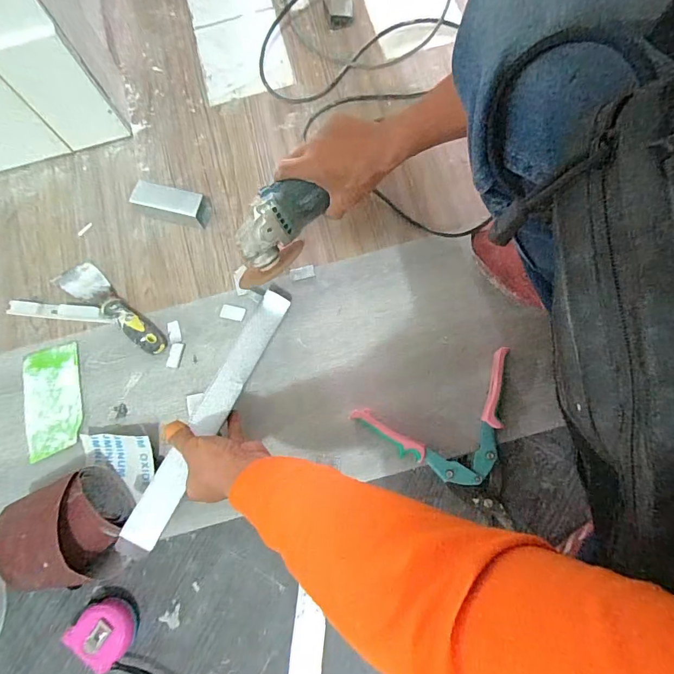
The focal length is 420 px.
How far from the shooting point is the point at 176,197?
608 mm

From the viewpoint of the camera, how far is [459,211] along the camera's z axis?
24.30 inches

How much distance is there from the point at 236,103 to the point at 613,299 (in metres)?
0.696

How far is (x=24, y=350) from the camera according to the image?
0.595 meters

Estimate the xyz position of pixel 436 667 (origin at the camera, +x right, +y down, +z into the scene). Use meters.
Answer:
(0.042, 0.138, 0.177)

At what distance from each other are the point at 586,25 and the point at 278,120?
0.568 meters

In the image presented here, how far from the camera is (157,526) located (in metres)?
0.440

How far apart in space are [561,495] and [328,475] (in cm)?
35.0

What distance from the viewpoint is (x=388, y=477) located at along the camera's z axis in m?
0.539

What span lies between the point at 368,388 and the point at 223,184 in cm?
38.4

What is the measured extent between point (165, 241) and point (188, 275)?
6.8cm

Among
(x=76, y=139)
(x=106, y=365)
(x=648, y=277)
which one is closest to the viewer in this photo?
(x=648, y=277)

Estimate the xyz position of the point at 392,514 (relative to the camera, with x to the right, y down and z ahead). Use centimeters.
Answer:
(3.3, 10.7, 25.5)

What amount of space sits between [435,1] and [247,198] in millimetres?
521

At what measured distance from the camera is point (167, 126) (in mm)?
683

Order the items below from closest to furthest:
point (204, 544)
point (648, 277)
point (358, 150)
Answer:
point (648, 277) → point (358, 150) → point (204, 544)

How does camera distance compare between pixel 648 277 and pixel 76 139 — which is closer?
pixel 648 277

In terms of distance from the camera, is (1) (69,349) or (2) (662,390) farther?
(1) (69,349)

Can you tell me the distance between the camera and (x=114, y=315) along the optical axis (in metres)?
0.587

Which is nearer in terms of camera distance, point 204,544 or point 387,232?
point 204,544

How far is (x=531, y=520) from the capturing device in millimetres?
517

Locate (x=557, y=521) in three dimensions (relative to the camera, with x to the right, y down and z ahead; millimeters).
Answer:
(266, 224, 513)

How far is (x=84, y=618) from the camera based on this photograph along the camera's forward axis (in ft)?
1.593
